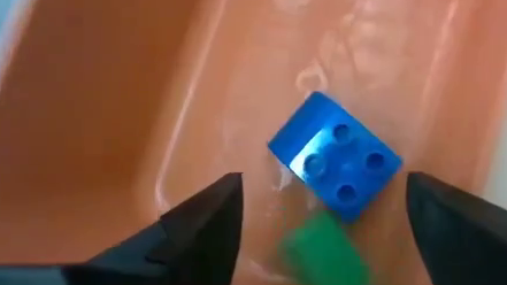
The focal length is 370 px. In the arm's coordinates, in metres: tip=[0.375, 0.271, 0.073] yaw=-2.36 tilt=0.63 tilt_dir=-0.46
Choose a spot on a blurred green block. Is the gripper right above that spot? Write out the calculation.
Blurred green block: pixel (328, 260)
Where the gripper would land: (335, 196)
Error right in the image ~ -0.003 m
Error up in the image ~ -0.022 m
Image right, in the arm's axes = (cos(yaw), sin(yaw)) = (cos(-2.36), sin(-2.36)) = (-0.710, -0.704)
Image up, in the arm's axes = (-sin(yaw), cos(yaw)) = (0.704, -0.710)
Move = error right * image right + error up * image up = -0.003 * (-0.710, -0.704) + (-0.022) * (0.704, -0.710) = (-0.013, 0.018) m
New position = tip + move = (0.375, 0.271) + (-0.013, 0.018) = (0.362, 0.289) m
Length of the move = sqrt((-0.013)**2 + 0.018**2) = 0.022 m
Lined up (within 0.02 m)? 0.022 >= 0.02, so no
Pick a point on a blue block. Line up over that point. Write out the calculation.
Blue block: pixel (335, 155)
Where the gripper would land: (335, 196)
Error right in the image ~ 0.000 m
Error up in the image ~ 0.016 m
Image right, in the arm's axes = (cos(yaw), sin(yaw)) = (cos(-2.36), sin(-2.36)) = (-0.710, -0.704)
Image up, in the arm's axes = (-sin(yaw), cos(yaw)) = (0.704, -0.710)
Move = error right * image right + error up * image up = 0.000 * (-0.710, -0.704) + 0.016 * (0.704, -0.710) = (0.011, -0.011) m
New position = tip + move = (0.375, 0.271) + (0.011, -0.011) = (0.386, 0.260) m
Length of the move = sqrt(0.011**2 + (-0.011)**2) = 0.016 m
Lined up already (within 0.02 m)? 0.016 < 0.02, so yes
